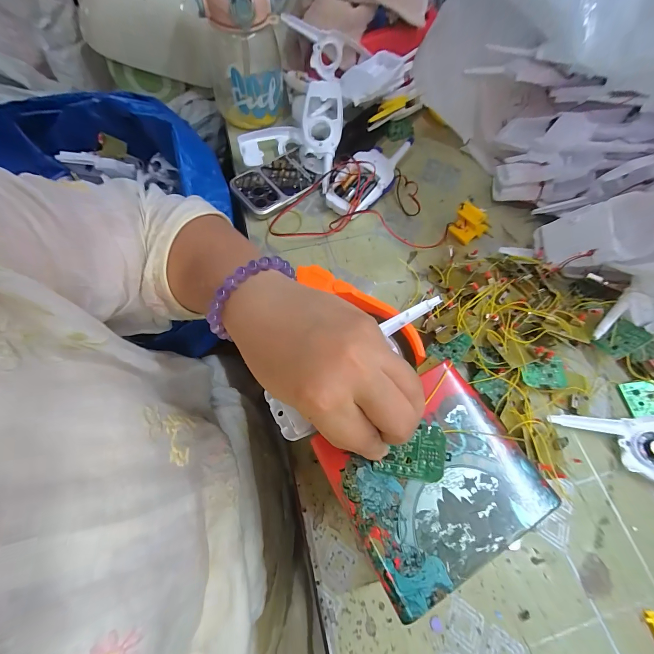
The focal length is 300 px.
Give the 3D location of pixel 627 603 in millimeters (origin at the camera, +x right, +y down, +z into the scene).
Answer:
(229, 211, 232)

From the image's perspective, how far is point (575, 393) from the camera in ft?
0.980

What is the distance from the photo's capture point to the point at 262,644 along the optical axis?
0.994 ft

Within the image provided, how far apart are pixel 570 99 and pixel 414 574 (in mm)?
572

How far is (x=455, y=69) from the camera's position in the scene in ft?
1.393

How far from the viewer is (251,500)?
0.308 metres

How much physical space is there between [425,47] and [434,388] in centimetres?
46.1

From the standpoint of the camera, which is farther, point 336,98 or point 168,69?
point 168,69

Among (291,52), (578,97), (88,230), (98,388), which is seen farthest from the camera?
(291,52)

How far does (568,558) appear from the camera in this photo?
245mm

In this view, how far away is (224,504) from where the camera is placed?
10.38 inches

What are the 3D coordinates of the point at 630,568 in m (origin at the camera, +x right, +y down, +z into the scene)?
(0.240, 0.191, 0.241)

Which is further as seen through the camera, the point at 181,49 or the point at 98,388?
the point at 181,49

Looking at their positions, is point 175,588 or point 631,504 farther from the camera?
point 631,504

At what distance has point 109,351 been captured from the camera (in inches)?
8.63

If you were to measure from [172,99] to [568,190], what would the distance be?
713mm

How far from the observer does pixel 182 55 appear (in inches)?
22.79

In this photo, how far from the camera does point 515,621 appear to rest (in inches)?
8.91

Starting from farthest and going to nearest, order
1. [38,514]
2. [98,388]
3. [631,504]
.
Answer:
[631,504]
[98,388]
[38,514]

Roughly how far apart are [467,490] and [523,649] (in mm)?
147

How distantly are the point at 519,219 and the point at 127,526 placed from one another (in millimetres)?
516

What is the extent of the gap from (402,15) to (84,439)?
647 mm

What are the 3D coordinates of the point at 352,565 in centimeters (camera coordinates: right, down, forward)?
(2.1, 19.0, 24.3)
